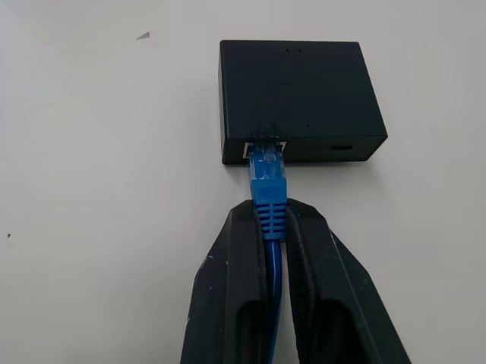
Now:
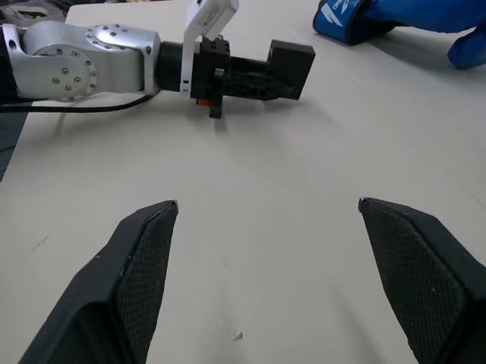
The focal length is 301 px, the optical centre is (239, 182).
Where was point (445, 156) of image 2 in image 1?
out of view
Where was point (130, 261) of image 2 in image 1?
on the gripper
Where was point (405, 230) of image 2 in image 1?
on the gripper
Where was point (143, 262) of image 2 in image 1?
on the gripper
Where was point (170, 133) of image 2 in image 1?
out of view
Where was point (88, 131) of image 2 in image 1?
out of view
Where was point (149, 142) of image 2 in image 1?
out of view
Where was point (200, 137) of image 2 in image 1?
out of view
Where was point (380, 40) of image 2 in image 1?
out of view
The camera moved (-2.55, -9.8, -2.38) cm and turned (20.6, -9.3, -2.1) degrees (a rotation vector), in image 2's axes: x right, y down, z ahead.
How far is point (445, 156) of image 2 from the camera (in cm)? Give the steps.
Same point in image 1: out of view, so can't triangulate
Depth ≈ 29.9 cm
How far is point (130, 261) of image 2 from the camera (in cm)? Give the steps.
Same point in image 1: it moves with the camera, so can't triangulate
Depth ≈ 6.5 cm
